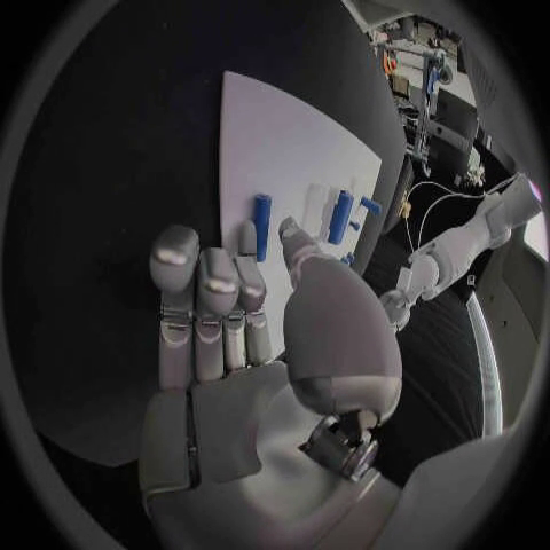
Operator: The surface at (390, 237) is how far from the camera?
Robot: Depth: 225.1 centimetres.
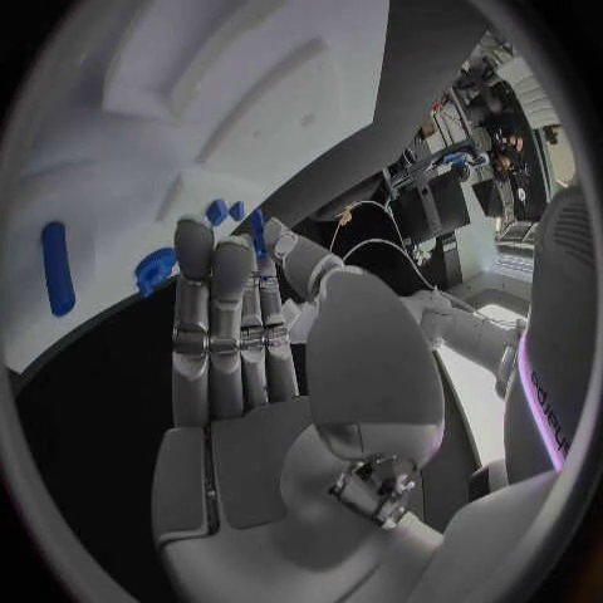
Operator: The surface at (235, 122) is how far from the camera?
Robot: Depth: 8.7 centimetres.
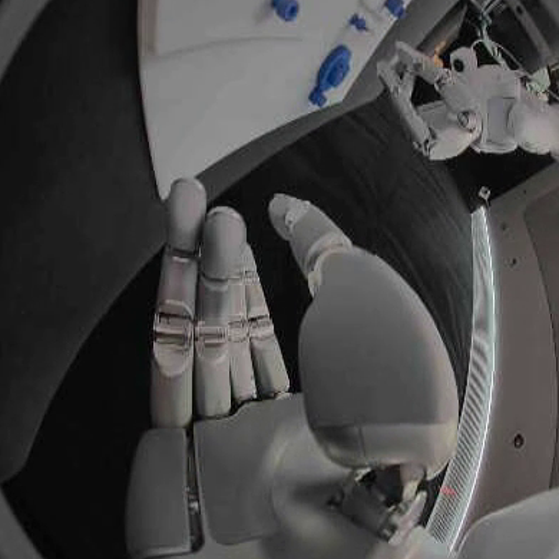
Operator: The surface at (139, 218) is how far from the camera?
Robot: Depth: 16.5 centimetres.
